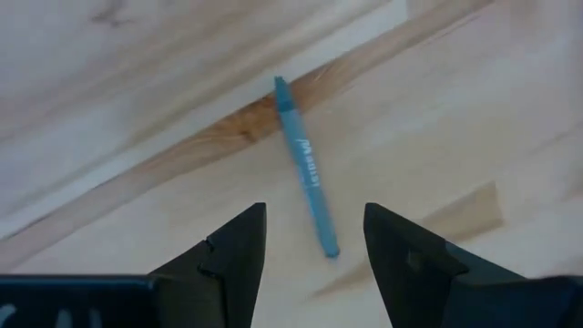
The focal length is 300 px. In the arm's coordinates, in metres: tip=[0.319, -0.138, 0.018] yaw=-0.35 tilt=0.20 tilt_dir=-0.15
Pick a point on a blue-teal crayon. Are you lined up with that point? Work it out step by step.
Blue-teal crayon: at (304, 173)
Where the gripper would land: (302, 188)
Error right in the picture ≈ 0.000 m
Error up in the picture ≈ 0.008 m
Picture right, in the arm's axes = (cos(yaw), sin(yaw)) = (cos(-0.35), sin(-0.35)) = (0.939, -0.343)
Picture up, in the arm's axes = (-sin(yaw), cos(yaw)) = (0.343, 0.939)
Move = error right × picture right + error up × picture up = 0.000 × (0.939, -0.343) + 0.008 × (0.343, 0.939) = (0.003, 0.008) m
Goal = tip + move = (0.319, -0.138) + (0.003, 0.008) = (0.322, -0.130) m
Length of the move = √(0.003² + 0.008²) = 0.009 m
Lined up (within 0.02 m)? 0.009 < 0.02, so yes
